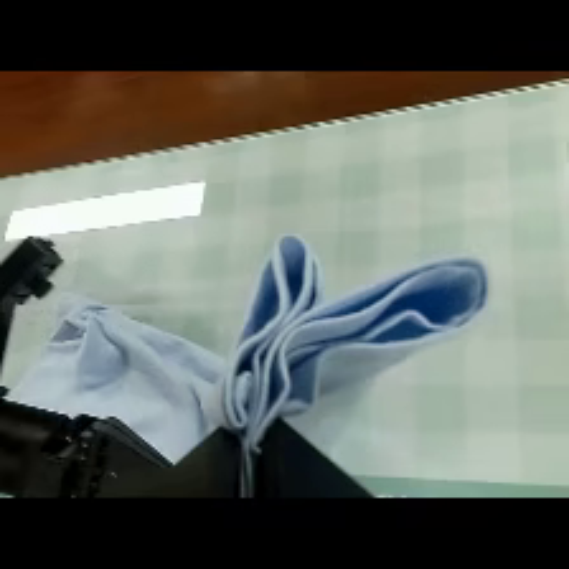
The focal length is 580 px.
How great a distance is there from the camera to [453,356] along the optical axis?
19.45 inches

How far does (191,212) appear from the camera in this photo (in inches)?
25.80

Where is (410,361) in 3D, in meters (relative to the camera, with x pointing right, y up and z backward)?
(0.142, -0.040, -0.506)

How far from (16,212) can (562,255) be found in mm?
638

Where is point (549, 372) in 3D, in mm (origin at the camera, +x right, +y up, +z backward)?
(239, -44, -462)

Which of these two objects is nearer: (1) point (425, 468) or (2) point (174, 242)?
(1) point (425, 468)

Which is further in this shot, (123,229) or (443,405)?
(123,229)

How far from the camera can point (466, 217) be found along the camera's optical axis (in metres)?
0.531

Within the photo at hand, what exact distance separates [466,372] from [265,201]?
0.269m

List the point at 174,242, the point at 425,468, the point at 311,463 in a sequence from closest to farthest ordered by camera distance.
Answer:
the point at 311,463 → the point at 425,468 → the point at 174,242

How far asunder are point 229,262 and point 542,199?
11.69 inches

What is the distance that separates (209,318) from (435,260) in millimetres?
227

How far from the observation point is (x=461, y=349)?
494 millimetres

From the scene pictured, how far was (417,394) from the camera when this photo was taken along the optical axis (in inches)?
19.44

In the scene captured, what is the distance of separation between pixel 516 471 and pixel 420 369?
0.352ft

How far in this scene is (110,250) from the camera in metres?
0.680

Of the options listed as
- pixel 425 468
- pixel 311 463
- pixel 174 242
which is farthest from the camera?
pixel 174 242

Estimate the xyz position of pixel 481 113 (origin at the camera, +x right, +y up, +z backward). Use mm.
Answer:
(224, 194, -558)

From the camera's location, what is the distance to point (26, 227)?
29.45 inches

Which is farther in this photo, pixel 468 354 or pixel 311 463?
pixel 468 354

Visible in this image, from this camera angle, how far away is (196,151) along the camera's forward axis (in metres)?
0.680

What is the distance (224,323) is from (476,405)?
246 mm

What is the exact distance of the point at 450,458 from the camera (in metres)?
0.465
